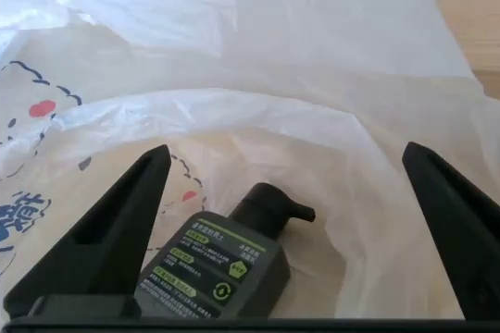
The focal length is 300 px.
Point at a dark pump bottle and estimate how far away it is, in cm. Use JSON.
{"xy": [215, 276], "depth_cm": 15.4}
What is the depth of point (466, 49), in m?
0.263
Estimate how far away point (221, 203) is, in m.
0.217
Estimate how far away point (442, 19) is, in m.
0.260
